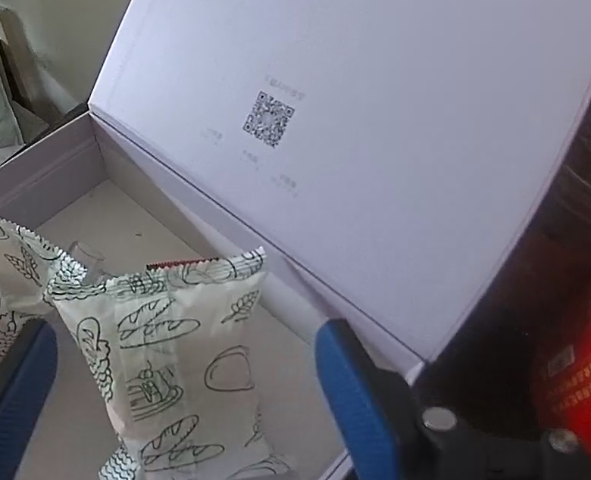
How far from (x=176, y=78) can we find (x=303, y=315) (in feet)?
0.425

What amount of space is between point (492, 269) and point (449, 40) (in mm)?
85

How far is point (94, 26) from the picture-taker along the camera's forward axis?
53.6 centimetres

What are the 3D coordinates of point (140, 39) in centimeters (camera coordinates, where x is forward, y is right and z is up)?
(22.0, -7.8, 10.6)

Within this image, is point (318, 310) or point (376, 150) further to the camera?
point (318, 310)

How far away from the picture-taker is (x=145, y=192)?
0.257 metres

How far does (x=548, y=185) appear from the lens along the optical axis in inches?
5.92

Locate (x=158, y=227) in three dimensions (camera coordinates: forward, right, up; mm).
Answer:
(266, -80, 7)

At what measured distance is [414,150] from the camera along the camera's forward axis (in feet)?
0.558

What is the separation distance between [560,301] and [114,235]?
0.835 feet

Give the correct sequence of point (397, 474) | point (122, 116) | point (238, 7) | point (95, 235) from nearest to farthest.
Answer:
point (397, 474)
point (238, 7)
point (122, 116)
point (95, 235)

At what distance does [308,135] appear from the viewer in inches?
7.37

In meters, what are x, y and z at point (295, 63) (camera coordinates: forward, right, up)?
(0.186, 0.002, 0.073)

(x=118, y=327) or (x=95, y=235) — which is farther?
(x=95, y=235)

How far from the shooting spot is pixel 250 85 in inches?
7.71

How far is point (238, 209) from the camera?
0.207 m

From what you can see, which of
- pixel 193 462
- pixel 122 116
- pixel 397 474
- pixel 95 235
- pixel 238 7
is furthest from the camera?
pixel 95 235

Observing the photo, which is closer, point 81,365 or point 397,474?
point 397,474

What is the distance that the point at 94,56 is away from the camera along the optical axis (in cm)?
58.8

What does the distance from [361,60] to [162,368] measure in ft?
0.460

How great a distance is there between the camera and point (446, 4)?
157 mm

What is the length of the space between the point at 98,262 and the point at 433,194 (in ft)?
0.577

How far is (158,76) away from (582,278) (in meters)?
0.237
